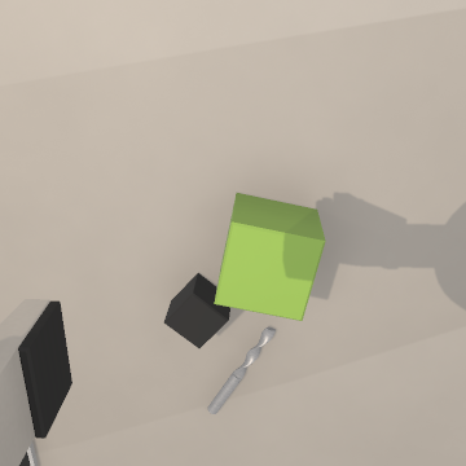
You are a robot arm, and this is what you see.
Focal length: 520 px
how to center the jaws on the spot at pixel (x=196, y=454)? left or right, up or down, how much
Left by 57 millimetres, down by 255 millimetres
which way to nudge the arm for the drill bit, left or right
Left
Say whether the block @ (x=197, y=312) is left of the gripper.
Yes
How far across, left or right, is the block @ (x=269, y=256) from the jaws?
Left by 3 millimetres
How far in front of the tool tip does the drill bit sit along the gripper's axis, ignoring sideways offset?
204 millimetres
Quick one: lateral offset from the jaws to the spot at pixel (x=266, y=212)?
Left by 5 millimetres
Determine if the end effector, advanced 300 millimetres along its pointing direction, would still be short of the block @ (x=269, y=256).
No
